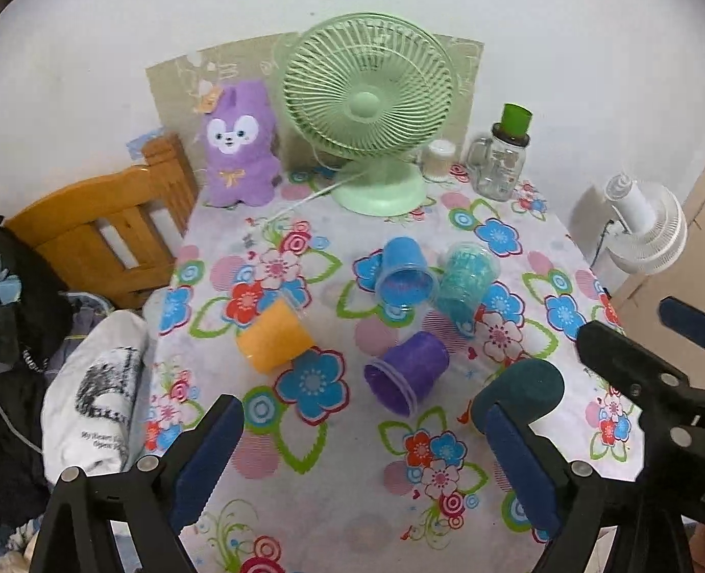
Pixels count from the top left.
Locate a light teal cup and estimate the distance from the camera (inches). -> x=467, y=277, 14.2in
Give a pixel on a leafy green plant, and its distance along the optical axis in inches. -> This photo doesn't show any leafy green plant.
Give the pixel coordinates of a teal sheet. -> I can't spot any teal sheet.
